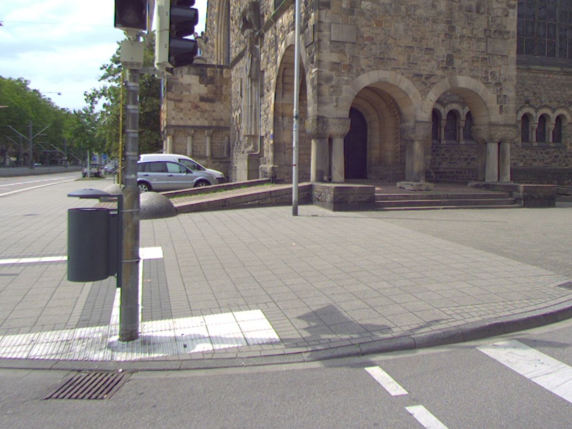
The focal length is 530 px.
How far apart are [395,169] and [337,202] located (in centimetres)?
872

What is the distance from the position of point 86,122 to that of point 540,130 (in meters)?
38.8

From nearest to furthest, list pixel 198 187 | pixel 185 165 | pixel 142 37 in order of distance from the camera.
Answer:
pixel 142 37, pixel 198 187, pixel 185 165

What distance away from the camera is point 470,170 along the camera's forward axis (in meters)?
24.6

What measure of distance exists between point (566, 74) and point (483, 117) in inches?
472

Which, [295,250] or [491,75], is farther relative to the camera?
[491,75]

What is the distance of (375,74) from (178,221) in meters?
7.45

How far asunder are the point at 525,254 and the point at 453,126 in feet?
58.6

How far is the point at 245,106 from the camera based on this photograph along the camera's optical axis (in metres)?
23.3

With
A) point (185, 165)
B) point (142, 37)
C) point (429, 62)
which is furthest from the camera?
point (185, 165)

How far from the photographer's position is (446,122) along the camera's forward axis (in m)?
24.3

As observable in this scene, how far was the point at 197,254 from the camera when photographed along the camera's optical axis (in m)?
8.40

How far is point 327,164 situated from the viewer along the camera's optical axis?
15.5 metres

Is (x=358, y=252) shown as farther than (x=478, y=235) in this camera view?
No

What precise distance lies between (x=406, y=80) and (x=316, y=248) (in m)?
9.10

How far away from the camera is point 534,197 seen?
15430mm

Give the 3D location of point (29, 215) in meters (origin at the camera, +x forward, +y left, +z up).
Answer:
(14.73, 6.96, 0.00)

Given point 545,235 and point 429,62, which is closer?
point 545,235

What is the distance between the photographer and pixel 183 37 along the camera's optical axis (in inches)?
176

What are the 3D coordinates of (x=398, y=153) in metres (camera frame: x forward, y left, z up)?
(21.88, -4.74, 2.45)

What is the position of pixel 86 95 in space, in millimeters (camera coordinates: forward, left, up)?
(49611, 18596, 10700)

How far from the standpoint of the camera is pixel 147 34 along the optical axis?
492 centimetres

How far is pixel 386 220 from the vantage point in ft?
38.5
